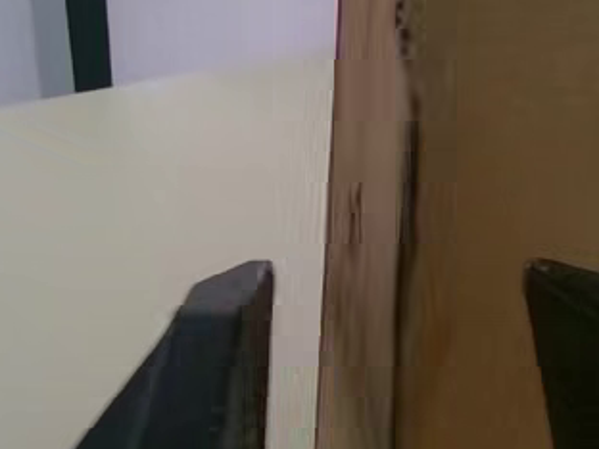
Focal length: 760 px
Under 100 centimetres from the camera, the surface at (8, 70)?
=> yep
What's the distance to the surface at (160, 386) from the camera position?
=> 6.8 centimetres.
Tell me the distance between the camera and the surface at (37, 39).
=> Maybe 74.1 centimetres.
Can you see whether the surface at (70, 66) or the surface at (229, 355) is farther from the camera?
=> The surface at (70, 66) is further.
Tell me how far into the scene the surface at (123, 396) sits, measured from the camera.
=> It's 6.9 centimetres away.
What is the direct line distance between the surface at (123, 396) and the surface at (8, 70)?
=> approx 74.5 centimetres
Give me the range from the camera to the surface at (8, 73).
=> Maybe 74.6 centimetres.
